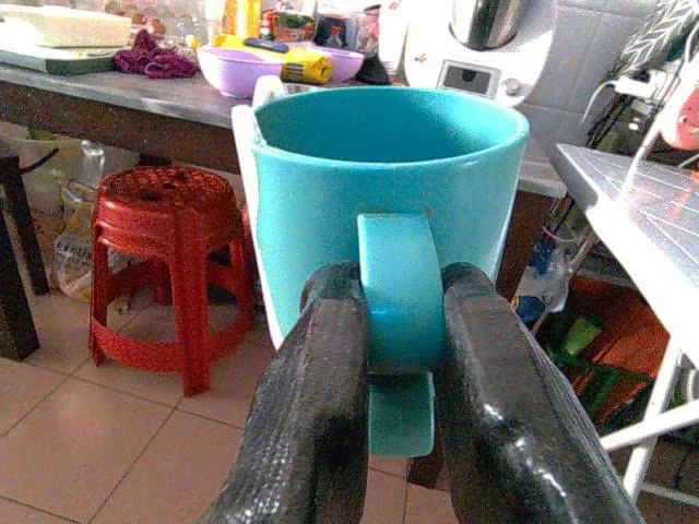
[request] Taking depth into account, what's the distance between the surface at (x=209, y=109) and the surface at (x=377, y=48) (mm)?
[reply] about 651 millimetres
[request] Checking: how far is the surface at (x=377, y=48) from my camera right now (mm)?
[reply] about 1155 millimetres
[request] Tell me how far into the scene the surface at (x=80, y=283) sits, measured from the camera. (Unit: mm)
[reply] about 1305 millimetres
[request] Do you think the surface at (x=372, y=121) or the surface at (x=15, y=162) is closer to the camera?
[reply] the surface at (x=372, y=121)
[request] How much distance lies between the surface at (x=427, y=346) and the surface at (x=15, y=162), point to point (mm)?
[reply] about 1397 millimetres
